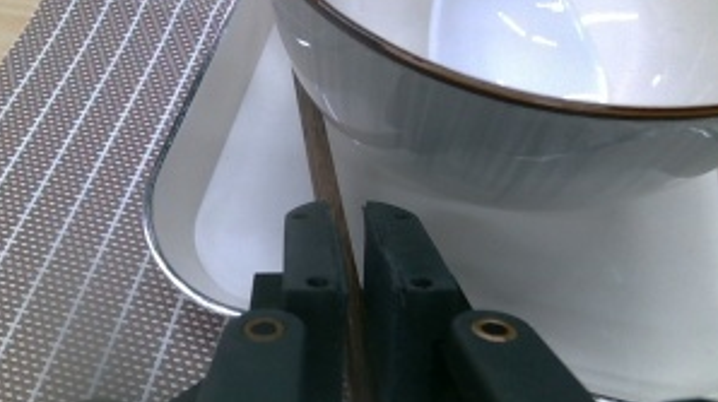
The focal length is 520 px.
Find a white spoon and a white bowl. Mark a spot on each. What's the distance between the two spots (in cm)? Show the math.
White spoon: pixel (499, 25), depth ≈ 12.9 cm
White bowl: pixel (516, 128), depth ≈ 7.7 cm
Offset across the image ≈ 3.9 cm
Depth offset = 12.9 - 7.7 = 5.2 cm
Distance = √(offset across the image² + depth offset²) = √(3.9² + 5.2²) = 6.5 cm
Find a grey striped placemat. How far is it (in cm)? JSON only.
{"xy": [10, 323], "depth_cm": 12.9}
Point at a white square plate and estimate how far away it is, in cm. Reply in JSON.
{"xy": [251, 215], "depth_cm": 14.0}
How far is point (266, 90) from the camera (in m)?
0.16
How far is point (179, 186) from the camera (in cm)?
13.4
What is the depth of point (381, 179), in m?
0.14
